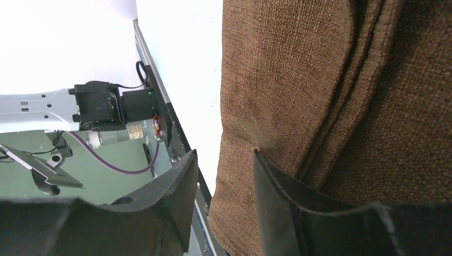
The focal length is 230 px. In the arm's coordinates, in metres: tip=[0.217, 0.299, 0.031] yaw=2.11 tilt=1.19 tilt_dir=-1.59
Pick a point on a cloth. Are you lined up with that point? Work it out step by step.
Cloth: pixel (336, 72)
Where the gripper would land if it went straight down: (245, 149)
Offset right in the picture ≈ 0.064 m
Offset up in the picture ≈ 0.060 m
Picture right, in the arm's axes = (cos(yaw), sin(yaw)) = (cos(2.11), sin(2.11)) = (-0.513, 0.858)
Picture up, in the arm's axes = (-sin(yaw), cos(yaw)) = (-0.858, -0.513)
Move = offset right * picture right + offset up * picture up = 0.064 * (-0.513, 0.858) + 0.060 * (-0.858, -0.513) = (-0.084, 0.024) m
Target = tip + move = (0.217, 0.299) + (-0.084, 0.024) = (0.133, 0.323) m
Distance to move = sqrt((-0.084)^2 + 0.024^2) = 0.087 m
Lined up (within 0.02 m)? 0.087 >= 0.02, so no
